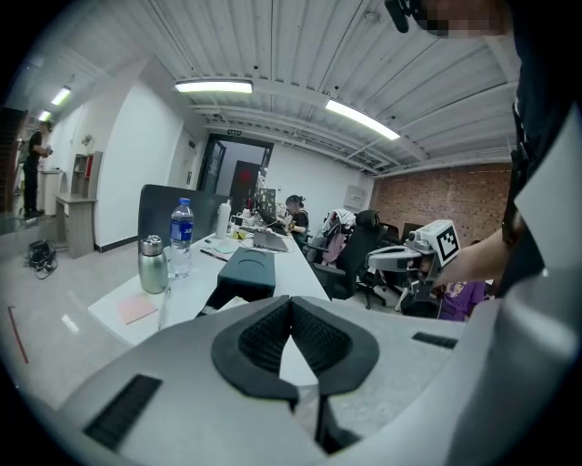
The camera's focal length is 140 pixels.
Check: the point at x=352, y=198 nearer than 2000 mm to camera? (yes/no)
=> No
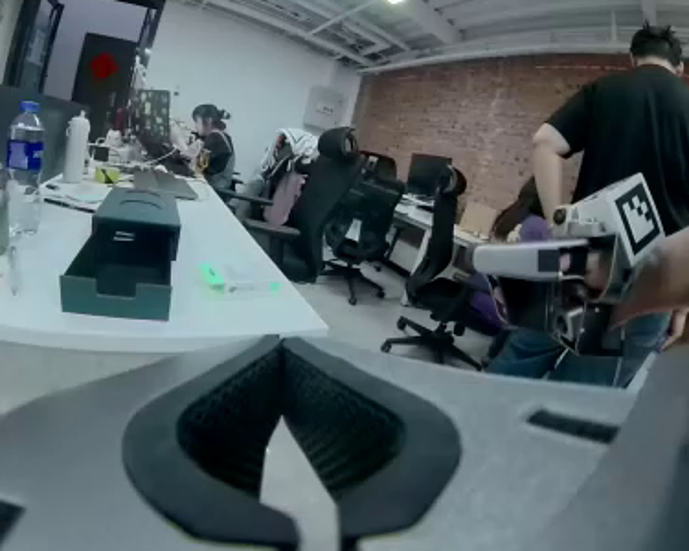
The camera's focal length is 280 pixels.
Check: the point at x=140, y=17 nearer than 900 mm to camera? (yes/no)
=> No
